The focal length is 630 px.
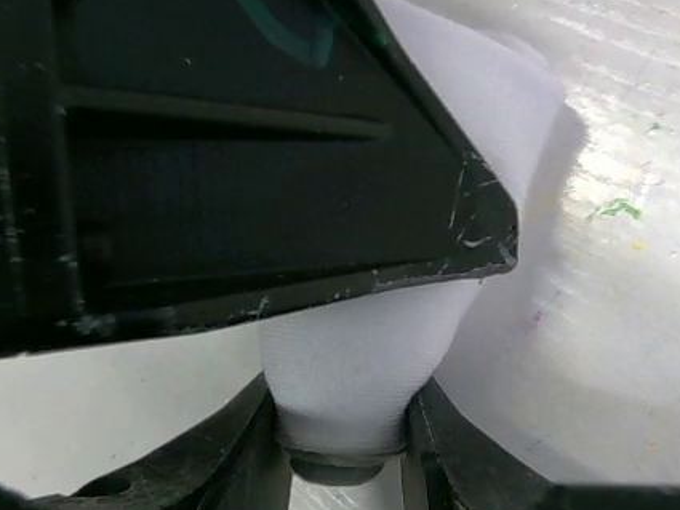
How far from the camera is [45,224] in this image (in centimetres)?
6.1

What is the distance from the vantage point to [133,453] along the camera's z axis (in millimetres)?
190

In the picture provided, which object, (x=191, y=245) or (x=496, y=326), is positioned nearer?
(x=191, y=245)

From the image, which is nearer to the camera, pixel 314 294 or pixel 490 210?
pixel 314 294

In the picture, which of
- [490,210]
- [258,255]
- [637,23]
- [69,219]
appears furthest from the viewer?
[637,23]

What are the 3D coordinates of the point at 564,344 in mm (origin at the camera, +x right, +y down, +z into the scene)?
(49, 20, 134)

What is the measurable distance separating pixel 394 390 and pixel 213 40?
63mm

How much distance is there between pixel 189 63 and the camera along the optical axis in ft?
0.26

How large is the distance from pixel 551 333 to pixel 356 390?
0.173 ft

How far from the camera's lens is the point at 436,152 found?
0.331ft

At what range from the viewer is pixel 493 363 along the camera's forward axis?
0.462 ft

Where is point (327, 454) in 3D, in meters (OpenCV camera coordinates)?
(-0.002, 0.035, 0.109)

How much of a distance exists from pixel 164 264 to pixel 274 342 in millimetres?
37

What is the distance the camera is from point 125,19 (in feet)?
0.24

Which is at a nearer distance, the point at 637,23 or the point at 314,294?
the point at 314,294

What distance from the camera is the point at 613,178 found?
132 millimetres

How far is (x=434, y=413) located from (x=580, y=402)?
1.70 inches

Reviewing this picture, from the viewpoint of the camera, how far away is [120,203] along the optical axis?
0.07 meters

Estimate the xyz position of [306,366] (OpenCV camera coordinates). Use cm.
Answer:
(-0.6, 1.9, 10.6)

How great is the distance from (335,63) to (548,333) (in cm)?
7.9

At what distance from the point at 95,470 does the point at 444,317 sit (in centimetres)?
13.9

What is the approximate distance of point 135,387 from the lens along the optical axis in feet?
0.63

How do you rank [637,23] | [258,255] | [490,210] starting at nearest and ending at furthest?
[258,255], [490,210], [637,23]
